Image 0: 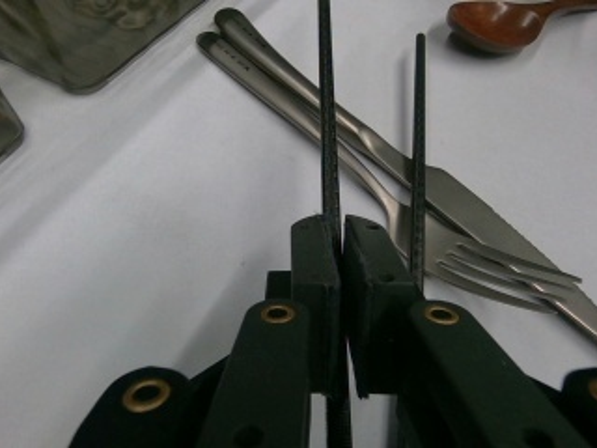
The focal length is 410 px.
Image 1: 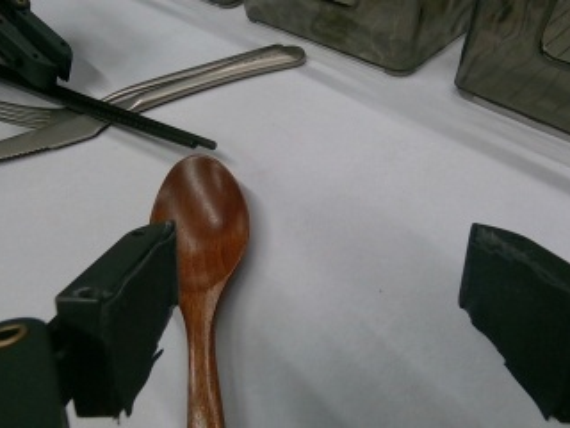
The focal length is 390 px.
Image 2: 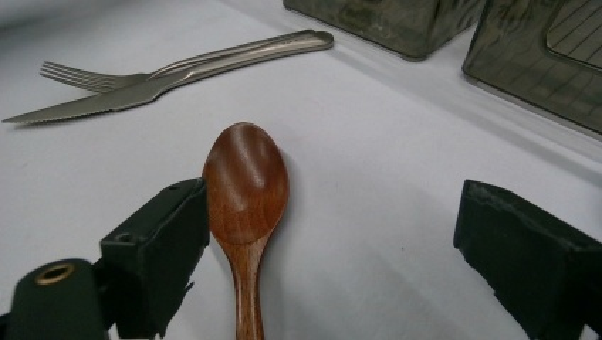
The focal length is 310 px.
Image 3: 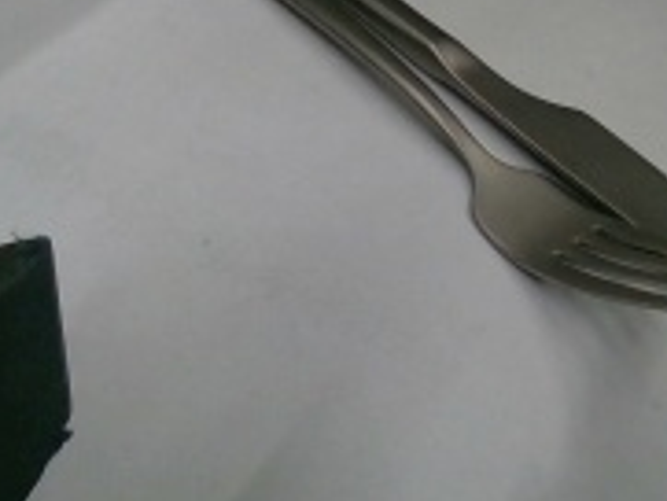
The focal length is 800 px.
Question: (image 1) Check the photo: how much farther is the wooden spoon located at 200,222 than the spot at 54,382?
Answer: Around 4.0 inches deeper.

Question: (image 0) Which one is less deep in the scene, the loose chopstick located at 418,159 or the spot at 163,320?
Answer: That's the spot at 163,320.

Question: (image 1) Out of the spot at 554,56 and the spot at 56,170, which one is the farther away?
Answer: the spot at 56,170

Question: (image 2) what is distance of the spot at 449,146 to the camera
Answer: It's about 6.3 inches away.

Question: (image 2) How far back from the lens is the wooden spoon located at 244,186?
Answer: It's roughly 5.4 inches from the lens.

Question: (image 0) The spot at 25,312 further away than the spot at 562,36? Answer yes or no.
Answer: no

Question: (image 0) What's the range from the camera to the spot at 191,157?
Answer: 6.4 inches.

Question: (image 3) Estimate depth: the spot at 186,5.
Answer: The spot at 186,5 sits about 8.1 inches away.

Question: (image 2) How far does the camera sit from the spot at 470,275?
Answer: It's about 4.7 inches away.

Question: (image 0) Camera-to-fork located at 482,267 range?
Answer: Depth: 5.6 inches.

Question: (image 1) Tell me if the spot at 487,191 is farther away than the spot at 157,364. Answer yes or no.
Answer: yes

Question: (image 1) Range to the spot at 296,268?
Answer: The depth is 6.0 inches.

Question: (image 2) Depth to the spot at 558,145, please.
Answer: 6.1 inches from the camera.

